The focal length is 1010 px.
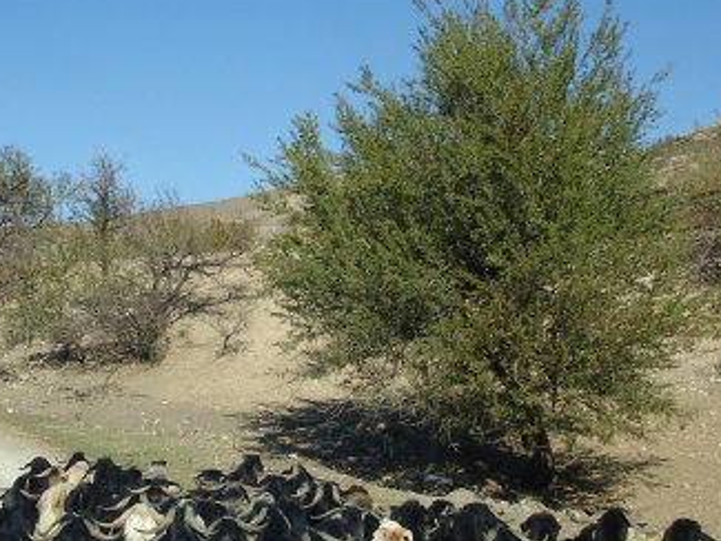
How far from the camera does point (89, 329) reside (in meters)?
32.4

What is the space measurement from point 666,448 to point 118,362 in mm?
18458

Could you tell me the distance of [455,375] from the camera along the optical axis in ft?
54.8

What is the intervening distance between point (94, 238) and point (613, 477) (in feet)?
73.3

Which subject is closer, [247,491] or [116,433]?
[247,491]

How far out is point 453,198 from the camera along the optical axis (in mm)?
17184

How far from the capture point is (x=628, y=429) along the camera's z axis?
16.6m

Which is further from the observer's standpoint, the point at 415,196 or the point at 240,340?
the point at 240,340

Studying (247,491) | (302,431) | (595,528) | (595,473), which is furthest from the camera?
(302,431)

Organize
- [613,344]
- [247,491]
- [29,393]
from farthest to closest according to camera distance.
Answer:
[29,393], [613,344], [247,491]

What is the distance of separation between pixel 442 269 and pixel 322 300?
276cm

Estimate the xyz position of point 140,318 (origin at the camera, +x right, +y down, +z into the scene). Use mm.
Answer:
(-7065, 1535, 32073)

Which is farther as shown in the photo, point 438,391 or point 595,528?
point 438,391

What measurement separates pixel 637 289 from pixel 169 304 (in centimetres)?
1979

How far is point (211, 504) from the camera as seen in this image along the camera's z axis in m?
9.06

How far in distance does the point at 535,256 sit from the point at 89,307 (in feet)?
64.6

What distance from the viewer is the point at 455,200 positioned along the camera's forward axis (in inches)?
685

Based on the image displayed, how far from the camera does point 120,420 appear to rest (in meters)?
24.1

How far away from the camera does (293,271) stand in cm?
1924

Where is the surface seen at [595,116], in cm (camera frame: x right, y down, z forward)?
(387, -256, 1753)

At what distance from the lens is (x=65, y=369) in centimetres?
3265

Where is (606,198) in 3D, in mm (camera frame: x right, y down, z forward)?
(3980, -1171, 17217)

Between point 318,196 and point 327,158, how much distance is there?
83 cm
